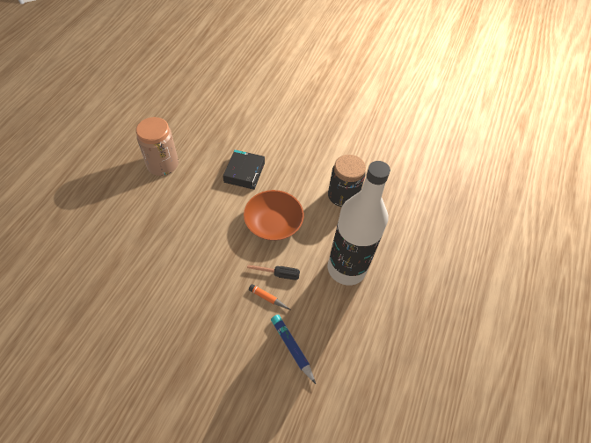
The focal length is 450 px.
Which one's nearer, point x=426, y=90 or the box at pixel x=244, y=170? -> The box at pixel x=244, y=170.
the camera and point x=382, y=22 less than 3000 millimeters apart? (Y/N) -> Y.
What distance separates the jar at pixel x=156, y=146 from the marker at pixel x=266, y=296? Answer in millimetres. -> 382 millimeters.
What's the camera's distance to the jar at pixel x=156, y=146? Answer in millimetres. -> 908 millimeters.
